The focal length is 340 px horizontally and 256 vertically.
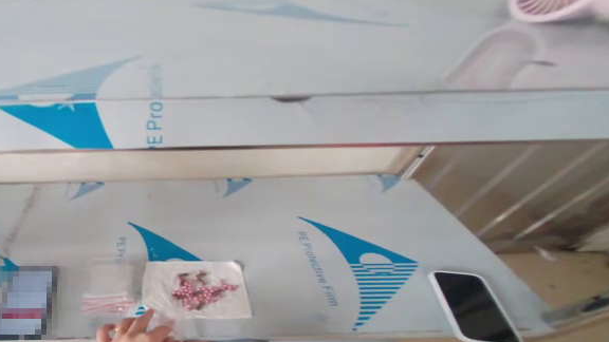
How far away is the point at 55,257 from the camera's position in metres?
0.48

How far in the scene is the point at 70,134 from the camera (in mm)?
149

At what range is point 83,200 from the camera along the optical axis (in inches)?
24.96

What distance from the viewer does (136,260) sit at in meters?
0.52

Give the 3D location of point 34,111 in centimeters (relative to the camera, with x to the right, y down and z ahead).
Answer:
(-11.8, -4.2, 13.4)

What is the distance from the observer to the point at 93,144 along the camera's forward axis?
15.6cm

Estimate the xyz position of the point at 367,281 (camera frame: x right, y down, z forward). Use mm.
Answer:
(105, 245, 616)

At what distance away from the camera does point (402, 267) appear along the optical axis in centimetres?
66.3

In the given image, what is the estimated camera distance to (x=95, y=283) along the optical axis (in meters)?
0.45

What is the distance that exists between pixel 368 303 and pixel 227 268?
22.6 centimetres

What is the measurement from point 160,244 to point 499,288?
21.56 inches

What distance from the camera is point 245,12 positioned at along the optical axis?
1.381 feet

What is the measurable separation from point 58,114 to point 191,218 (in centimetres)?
55.9

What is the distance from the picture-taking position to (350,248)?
2.229 feet

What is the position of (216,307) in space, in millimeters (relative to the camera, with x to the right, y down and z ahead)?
(-119, 280, 486)

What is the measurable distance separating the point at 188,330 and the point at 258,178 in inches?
19.80

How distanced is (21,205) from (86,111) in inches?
25.89
